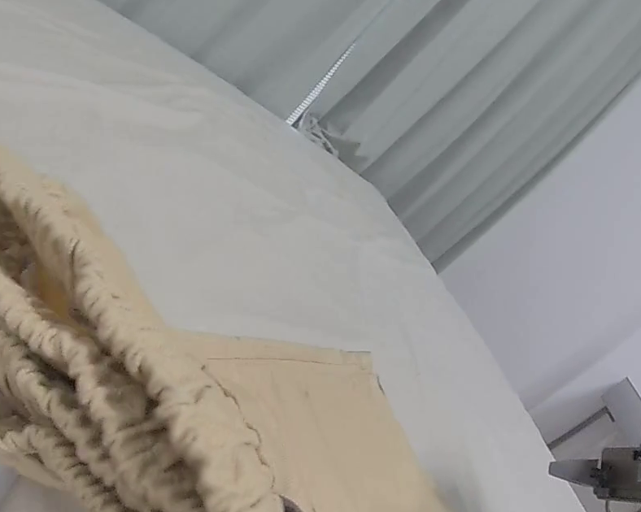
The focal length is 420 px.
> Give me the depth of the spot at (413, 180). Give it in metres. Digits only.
1.90
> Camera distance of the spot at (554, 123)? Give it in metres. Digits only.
1.93
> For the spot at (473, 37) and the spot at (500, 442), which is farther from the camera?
spot at (473, 37)
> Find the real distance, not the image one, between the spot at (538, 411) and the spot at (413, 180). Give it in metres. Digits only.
1.49
